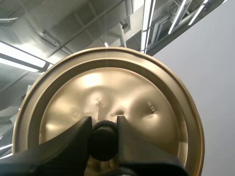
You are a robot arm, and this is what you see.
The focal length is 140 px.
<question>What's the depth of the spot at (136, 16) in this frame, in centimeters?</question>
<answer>approx. 152.8 cm</answer>
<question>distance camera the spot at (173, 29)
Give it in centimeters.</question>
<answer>approx. 196.5 cm</answer>
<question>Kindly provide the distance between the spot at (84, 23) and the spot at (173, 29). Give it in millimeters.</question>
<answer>approx. 1353 mm</answer>
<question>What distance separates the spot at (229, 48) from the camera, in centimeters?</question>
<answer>approx. 31.7 cm</answer>
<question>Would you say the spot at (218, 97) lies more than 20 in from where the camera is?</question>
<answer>no</answer>
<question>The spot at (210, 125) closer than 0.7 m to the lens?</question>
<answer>yes</answer>
